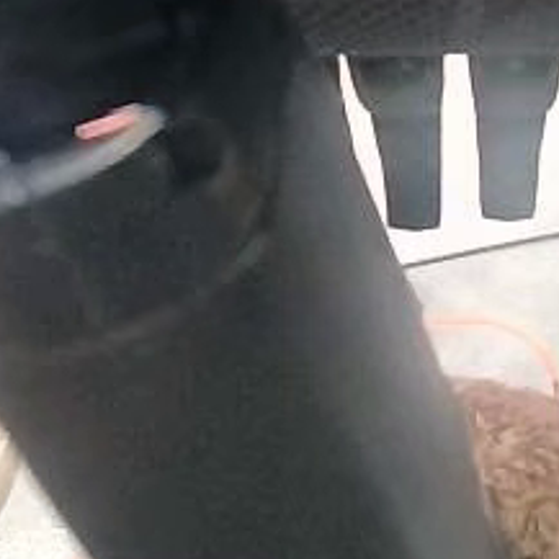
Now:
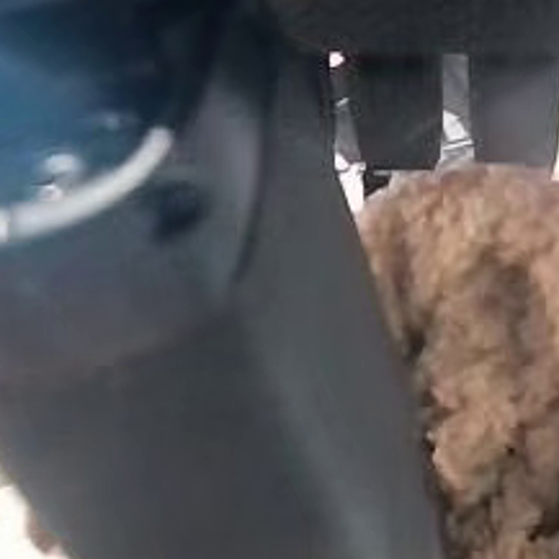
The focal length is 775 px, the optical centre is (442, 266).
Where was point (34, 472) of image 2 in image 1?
on the gripper
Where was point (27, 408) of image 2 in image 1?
on the gripper
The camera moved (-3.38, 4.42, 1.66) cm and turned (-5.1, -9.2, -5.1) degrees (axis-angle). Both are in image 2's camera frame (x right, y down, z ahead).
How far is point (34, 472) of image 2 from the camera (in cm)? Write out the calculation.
Same point in image 1: it moves with the camera, so can't triangulate
Estimated depth ≈ 6.3 cm
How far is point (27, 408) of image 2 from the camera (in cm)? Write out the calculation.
Same point in image 1: it moves with the camera, so can't triangulate
Estimated depth ≈ 6.0 cm
